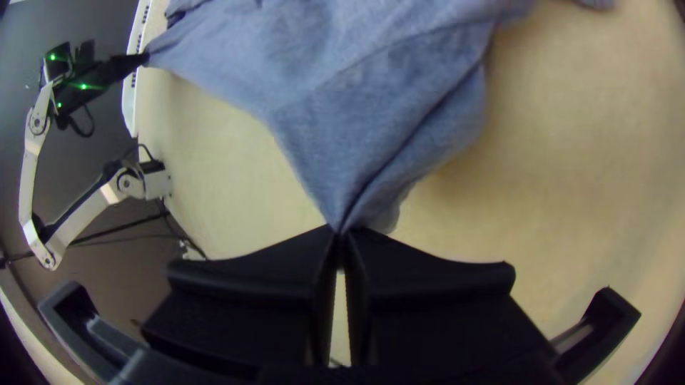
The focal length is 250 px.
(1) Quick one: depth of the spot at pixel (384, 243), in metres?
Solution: It's 0.072 metres away.
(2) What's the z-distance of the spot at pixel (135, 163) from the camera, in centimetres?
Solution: Roughly 37.3 centimetres from the viewpoint.
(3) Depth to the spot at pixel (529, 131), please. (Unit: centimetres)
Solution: Looks like 12.2 centimetres.
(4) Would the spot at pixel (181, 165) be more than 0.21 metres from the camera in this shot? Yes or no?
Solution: yes
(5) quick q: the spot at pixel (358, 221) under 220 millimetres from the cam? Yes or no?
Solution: yes
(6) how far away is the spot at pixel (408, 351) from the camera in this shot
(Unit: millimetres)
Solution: The camera is 29 millimetres from the spot at pixel (408, 351).
